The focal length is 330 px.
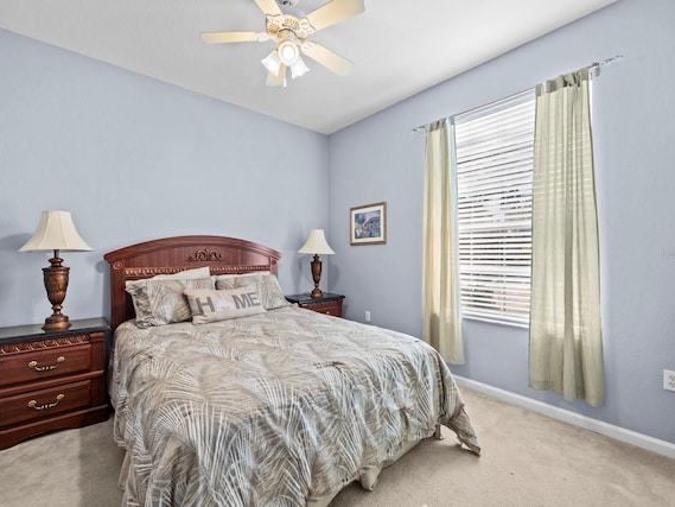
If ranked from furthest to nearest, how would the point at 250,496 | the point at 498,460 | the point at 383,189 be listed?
the point at 383,189 → the point at 498,460 → the point at 250,496

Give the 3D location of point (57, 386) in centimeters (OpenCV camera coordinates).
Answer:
(-184, 87, 212)

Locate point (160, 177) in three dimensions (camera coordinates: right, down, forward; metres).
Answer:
(-1.64, -0.70, 3.01)

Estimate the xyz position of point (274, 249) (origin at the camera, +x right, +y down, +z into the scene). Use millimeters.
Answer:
(-729, -40, 3781)

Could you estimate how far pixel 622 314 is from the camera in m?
2.16

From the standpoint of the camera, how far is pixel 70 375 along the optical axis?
7.13ft

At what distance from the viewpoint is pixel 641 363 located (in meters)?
2.09

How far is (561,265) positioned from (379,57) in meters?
2.08

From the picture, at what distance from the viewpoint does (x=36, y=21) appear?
87.6 inches

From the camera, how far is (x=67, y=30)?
2.31 m

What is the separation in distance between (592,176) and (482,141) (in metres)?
0.91

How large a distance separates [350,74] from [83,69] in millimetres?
2194

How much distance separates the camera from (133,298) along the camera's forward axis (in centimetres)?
252

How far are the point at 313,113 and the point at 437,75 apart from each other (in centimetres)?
137

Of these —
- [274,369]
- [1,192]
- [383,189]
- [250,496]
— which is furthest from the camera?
[383,189]

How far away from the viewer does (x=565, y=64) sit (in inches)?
93.6

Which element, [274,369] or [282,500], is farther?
[274,369]

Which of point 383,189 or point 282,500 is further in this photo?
point 383,189

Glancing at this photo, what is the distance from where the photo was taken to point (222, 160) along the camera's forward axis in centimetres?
342

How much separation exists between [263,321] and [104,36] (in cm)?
240

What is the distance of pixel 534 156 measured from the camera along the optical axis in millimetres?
2450

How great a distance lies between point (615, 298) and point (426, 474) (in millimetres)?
1620

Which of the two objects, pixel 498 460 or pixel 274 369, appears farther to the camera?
pixel 498 460
